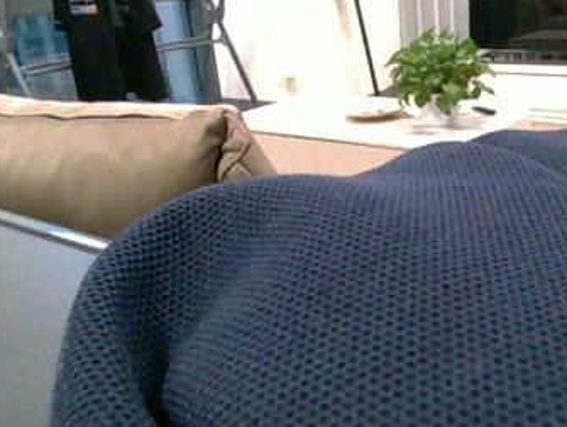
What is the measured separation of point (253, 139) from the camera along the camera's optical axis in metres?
0.73

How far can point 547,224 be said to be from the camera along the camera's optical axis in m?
0.07

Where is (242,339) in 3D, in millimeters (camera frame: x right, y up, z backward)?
(-4, -12, -64)

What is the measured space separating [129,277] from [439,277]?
32mm

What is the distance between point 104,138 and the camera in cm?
79.9

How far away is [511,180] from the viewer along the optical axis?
0.07 metres

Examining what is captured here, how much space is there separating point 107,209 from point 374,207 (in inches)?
28.85

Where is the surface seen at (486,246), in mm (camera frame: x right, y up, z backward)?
(20, -3, -65)

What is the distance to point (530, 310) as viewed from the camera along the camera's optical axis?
5.9cm

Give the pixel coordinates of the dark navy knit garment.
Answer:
[522, 378]

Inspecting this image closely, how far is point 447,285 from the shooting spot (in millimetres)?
62

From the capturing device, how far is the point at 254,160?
2.418ft

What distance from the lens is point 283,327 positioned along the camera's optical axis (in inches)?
2.48

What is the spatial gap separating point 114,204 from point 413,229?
0.73 m
